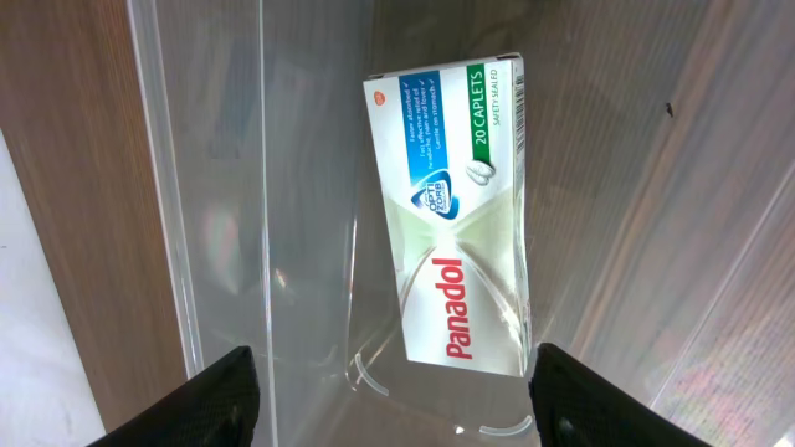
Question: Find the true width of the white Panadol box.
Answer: 4.9 cm

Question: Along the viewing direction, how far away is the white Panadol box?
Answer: 12.9 cm

